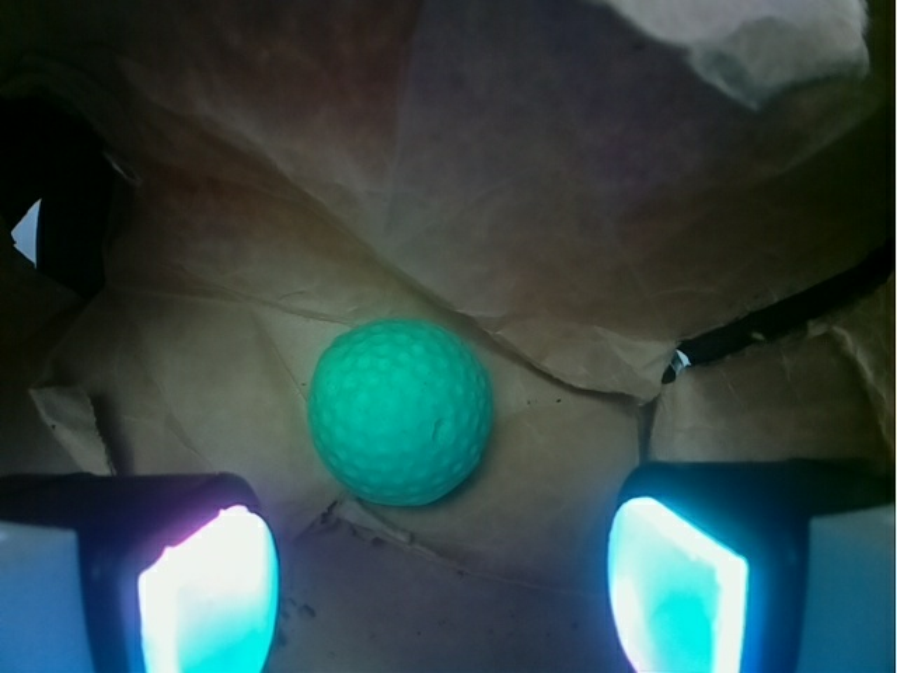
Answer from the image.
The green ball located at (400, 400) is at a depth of 8.3 cm.
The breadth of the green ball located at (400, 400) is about 3.6 cm.
